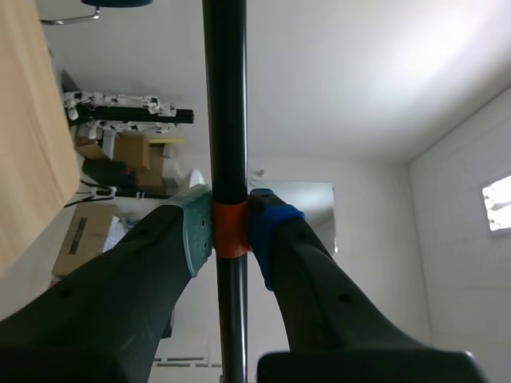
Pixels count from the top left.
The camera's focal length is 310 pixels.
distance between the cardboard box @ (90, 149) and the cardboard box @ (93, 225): 0.503 m
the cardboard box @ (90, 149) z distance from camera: 2.057 m
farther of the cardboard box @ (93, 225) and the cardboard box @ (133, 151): The cardboard box @ (133, 151)
